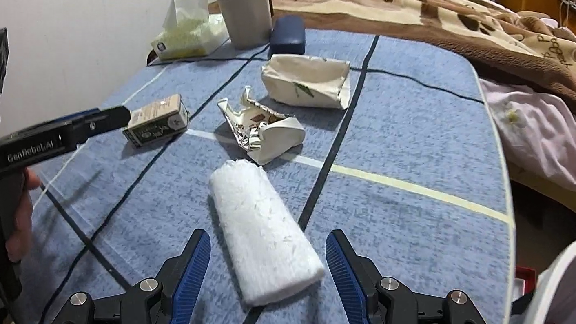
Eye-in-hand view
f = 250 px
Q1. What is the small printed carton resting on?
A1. The blue table surface

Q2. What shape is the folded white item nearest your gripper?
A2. Roughly a long rectangle

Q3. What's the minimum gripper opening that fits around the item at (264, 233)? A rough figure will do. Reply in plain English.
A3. Roughly 46 mm.

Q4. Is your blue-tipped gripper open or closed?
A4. Open

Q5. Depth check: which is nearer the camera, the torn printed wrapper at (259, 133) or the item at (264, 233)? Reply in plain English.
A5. The item at (264, 233) is the nearer one.

